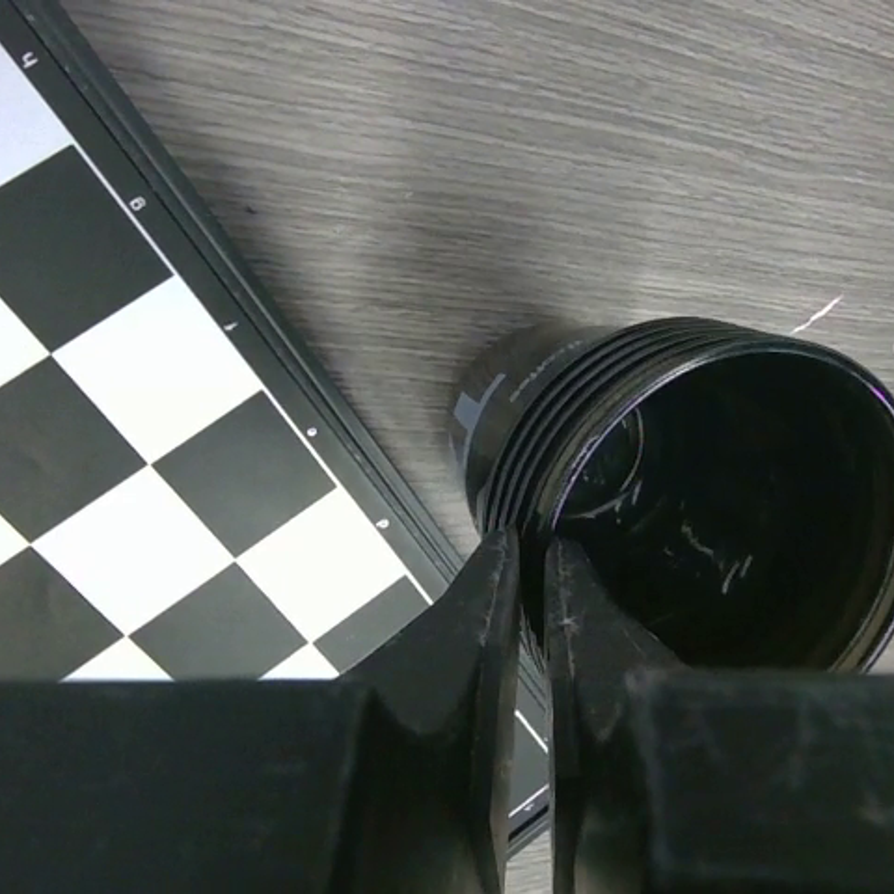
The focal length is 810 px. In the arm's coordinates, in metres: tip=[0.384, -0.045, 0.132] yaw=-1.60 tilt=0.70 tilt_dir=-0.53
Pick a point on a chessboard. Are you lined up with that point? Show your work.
Chessboard: at (73, 498)
Spot straight below the gripper: (396, 417)
Offset right in the picture ≈ -0.089 m
Offset up in the picture ≈ -0.009 m
Picture right, in the arm's axes = (cos(yaw), sin(yaw)) = (cos(-1.60), sin(-1.60)) = (-0.029, -1.000)
Picture up, in the arm's axes = (-sin(yaw), cos(yaw)) = (1.000, -0.029)
Move = offset right · picture right + offset up · picture up = -0.089 · (-0.029, -1.000) + (-0.009) · (1.000, -0.029) = (-0.006, 0.089) m
Goal = tip + move = (0.384, -0.045) + (-0.006, 0.089) = (0.378, 0.044) m
Distance to move = √((-0.006)² + 0.089²) = 0.089 m
Lined up (within 0.02 m)? 0.089 ≥ 0.02, so no
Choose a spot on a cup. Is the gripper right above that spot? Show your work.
Cup: at (691, 442)
Spot straight below the gripper: (396, 417)
Offset right in the picture ≈ 0.062 m
Offset up in the picture ≈ 0.004 m
Picture right, in the arm's axes = (cos(yaw), sin(yaw)) = (cos(-1.60), sin(-1.60)) = (-0.029, -1.000)
Picture up, in the arm's axes = (-sin(yaw), cos(yaw)) = (1.000, -0.029)
Move = offset right · picture right + offset up · picture up = 0.062 · (-0.029, -1.000) + 0.004 · (1.000, -0.029) = (0.002, -0.062) m
Goal = tip + move = (0.384, -0.045) + (0.002, -0.062) = (0.386, -0.107) m
Distance to move = √(0.002² + (-0.062)²) = 0.062 m
Lined up (within 0.02 m)? 0.062 ≥ 0.02, so no
